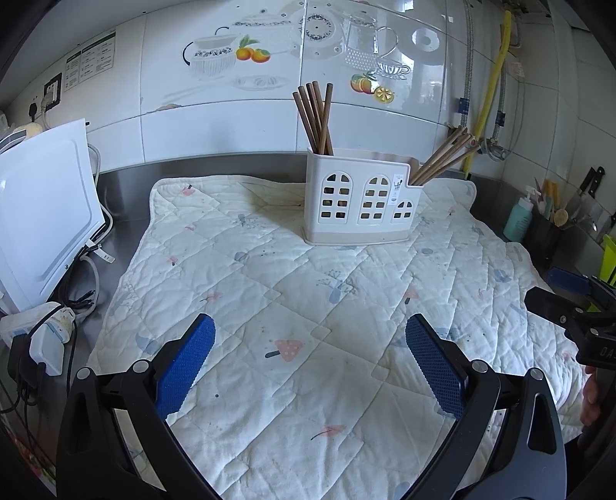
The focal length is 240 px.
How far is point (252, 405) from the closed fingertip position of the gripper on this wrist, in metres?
0.113

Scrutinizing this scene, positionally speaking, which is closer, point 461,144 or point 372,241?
point 461,144

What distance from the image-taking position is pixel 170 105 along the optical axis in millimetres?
342

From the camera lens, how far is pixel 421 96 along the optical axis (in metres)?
0.408

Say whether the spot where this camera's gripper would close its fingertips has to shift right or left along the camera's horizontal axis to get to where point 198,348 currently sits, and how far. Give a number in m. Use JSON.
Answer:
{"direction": "left", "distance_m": 0.048}

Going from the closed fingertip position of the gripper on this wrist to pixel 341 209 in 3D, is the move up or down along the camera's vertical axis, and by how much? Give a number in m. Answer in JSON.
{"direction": "up", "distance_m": 0.093}

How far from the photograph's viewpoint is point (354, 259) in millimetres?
349

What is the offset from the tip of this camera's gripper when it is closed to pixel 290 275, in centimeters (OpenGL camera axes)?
(-2.6, -0.1, -17.8)

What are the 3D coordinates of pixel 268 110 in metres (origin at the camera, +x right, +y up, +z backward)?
(-0.079, 0.263, -0.394)

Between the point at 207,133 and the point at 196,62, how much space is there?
156mm

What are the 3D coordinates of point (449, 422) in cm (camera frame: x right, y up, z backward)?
(12.8, -16.0, -14.5)

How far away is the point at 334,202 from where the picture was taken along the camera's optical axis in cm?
34.0

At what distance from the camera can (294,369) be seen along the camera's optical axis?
19.8 centimetres

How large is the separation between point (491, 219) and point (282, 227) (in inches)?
24.90

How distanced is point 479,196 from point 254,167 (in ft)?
2.018

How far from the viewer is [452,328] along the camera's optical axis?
0.241 metres

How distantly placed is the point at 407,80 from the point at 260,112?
1.052 ft

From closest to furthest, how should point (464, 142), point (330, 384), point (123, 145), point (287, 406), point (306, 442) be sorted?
point (306, 442)
point (287, 406)
point (330, 384)
point (464, 142)
point (123, 145)

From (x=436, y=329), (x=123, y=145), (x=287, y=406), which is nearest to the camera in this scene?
(x=287, y=406)

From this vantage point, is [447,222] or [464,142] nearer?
[464,142]

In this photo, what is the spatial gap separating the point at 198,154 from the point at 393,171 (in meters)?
0.367

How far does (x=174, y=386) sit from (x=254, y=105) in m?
0.456

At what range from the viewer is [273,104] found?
0.388 meters

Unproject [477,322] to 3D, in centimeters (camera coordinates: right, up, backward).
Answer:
(22.0, -9.7, -24.6)

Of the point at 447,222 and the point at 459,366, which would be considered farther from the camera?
the point at 447,222

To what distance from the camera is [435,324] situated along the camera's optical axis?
9.76 inches

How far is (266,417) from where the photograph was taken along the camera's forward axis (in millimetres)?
156
